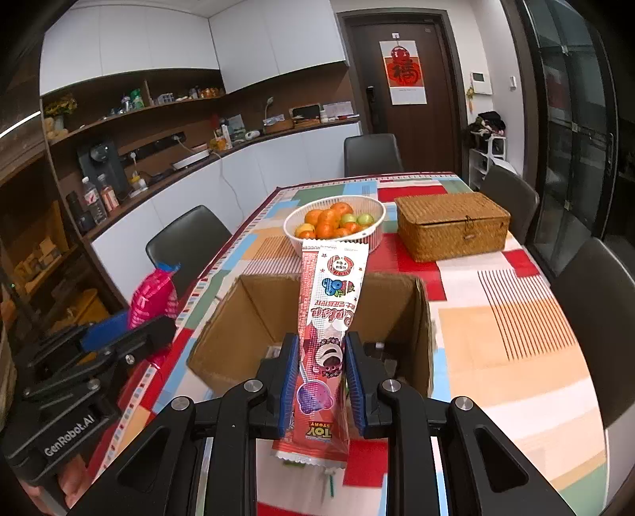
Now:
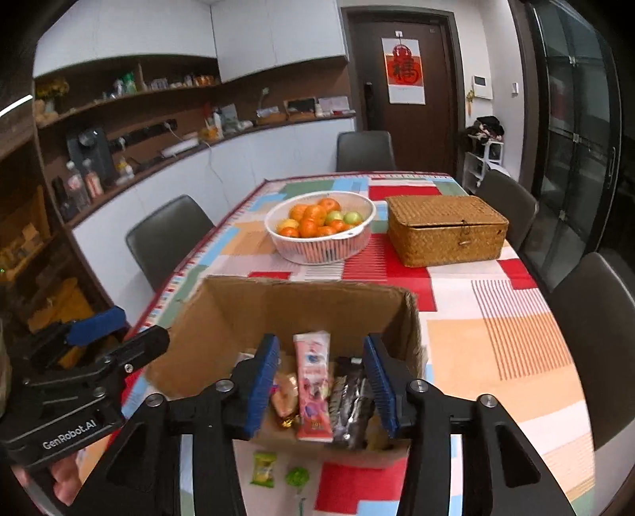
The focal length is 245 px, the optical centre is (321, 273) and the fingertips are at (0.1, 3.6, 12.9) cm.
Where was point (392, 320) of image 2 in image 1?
[405, 309]
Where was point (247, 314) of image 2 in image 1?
[277, 310]
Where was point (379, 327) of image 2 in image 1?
[394, 315]
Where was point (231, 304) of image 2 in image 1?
[262, 301]
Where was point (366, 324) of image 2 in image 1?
[383, 311]
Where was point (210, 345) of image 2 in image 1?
[243, 338]
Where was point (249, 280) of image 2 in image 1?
[280, 277]
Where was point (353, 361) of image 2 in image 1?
[377, 345]
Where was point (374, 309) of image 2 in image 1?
[390, 297]
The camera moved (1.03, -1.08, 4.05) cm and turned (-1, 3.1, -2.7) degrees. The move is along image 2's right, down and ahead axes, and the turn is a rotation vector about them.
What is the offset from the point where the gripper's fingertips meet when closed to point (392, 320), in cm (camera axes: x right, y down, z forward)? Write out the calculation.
Same point in image 1: (405, 309)
Lens distortion: too large to triangulate
Depth ≈ 24.2 cm
Right of the camera ≈ 7.3 cm
Down from the camera ≈ 4.9 cm
From the fingertips = (right, down, depth) − fingertips = (7.3, 4.9, 24.2) − (0.1, 3.6, 12.9) = (7.2, 1.3, 11.3) cm
Between the fingers? no
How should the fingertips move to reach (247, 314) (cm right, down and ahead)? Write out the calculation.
Same point in image 1: (277, 310)
Lens distortion: too large to triangulate
Depth ≈ 29.4 cm
Right of the camera ≈ -9.3 cm
Down from the camera ≈ 5.2 cm
From the fingertips = (right, down, depth) − fingertips = (-9.3, 5.2, 29.4) − (0.1, 3.6, 12.9) = (-9.4, 1.6, 16.5) cm
Between the fingers? no
